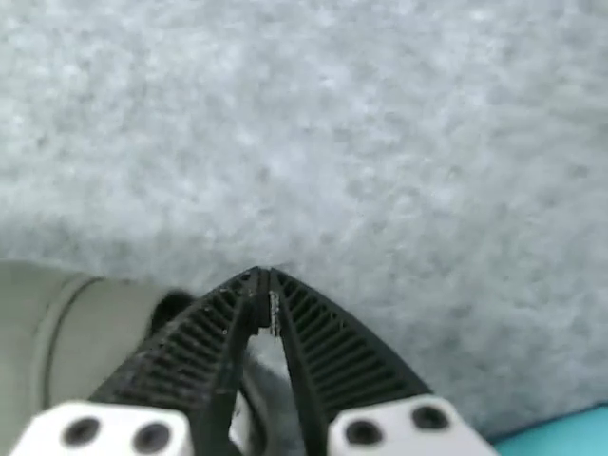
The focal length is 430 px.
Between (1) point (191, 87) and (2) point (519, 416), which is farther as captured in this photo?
(2) point (519, 416)

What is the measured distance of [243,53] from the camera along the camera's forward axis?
106mm

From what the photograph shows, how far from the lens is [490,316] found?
0.406ft

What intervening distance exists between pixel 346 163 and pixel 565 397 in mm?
98

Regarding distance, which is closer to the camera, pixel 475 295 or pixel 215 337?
pixel 215 337

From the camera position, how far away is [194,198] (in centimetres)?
11.3

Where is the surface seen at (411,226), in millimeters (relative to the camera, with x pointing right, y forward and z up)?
(31, 117, -1)

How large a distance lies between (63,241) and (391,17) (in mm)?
102

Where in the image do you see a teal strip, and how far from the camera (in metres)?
(570, 432), 0.118 metres

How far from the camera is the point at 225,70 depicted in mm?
106

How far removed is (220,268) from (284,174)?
0.031 meters

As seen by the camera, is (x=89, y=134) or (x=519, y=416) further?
(x=519, y=416)

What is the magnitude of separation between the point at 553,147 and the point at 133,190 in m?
0.110

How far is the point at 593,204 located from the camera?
0.117 meters

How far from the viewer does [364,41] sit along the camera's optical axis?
0.106 meters

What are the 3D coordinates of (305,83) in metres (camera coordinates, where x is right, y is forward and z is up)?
(0.002, 0.108, 0.035)

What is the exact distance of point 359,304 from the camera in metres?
0.122

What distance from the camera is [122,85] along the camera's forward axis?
10.7 centimetres
